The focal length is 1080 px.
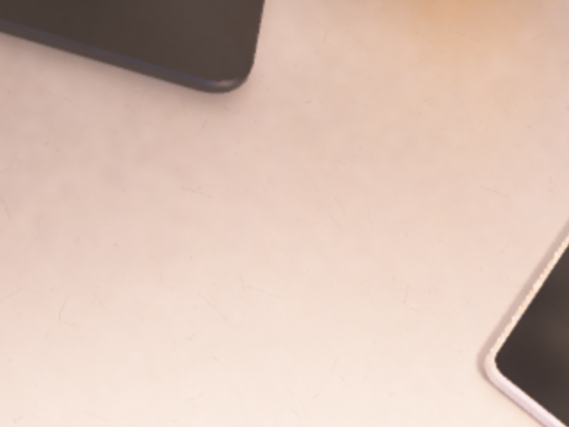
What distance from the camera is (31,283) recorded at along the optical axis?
0.49 metres

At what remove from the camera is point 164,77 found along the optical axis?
1.904 ft

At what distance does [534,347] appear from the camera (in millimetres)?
555

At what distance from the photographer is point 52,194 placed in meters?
0.52
